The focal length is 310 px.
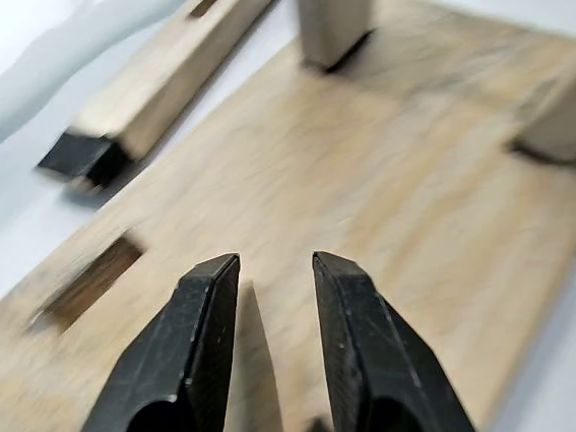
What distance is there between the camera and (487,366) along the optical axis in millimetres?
93

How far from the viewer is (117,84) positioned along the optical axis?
7.08 inches

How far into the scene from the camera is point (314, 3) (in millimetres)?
152

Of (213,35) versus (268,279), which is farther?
(213,35)

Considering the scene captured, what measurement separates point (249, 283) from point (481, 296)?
0.08m

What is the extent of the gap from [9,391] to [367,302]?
0.13m

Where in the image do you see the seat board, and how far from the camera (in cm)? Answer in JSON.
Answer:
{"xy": [413, 214], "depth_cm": 12.1}

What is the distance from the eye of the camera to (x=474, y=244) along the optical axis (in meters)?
0.11

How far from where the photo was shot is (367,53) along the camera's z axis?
0.18 metres

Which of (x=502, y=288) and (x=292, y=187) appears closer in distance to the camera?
(x=502, y=288)

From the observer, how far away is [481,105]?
0.477 feet

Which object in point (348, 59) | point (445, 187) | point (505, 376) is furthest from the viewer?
point (348, 59)

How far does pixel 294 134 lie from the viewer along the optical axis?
0.496ft

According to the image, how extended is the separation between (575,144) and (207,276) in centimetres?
14.0

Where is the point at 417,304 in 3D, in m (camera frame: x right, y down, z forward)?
(0.043, 0.030, 0.103)

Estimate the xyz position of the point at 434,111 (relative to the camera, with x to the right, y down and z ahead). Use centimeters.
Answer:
(6.6, -4.7, 14.7)

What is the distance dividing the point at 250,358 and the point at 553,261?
108 mm

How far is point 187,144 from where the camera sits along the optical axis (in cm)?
15.9
